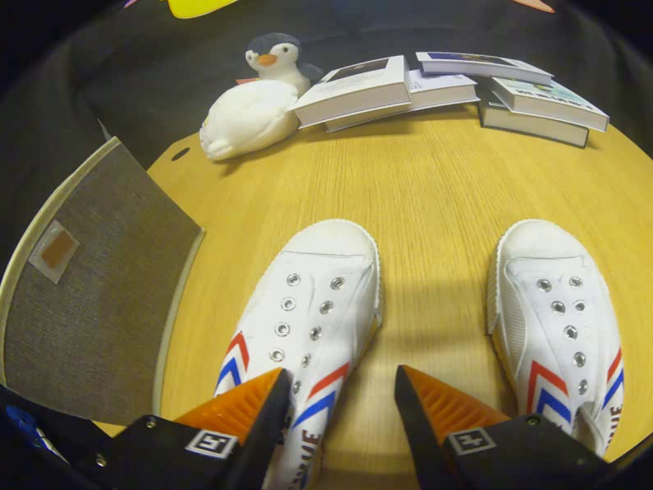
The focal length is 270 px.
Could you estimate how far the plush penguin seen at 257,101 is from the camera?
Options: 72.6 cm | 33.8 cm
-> 33.8 cm
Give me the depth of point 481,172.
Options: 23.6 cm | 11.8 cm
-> 23.6 cm
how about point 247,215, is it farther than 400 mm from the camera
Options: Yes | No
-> No
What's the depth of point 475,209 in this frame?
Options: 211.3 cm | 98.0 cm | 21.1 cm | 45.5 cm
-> 21.1 cm
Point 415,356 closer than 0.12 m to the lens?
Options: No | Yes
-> No
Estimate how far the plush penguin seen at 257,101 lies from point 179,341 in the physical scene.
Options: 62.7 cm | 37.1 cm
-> 37.1 cm
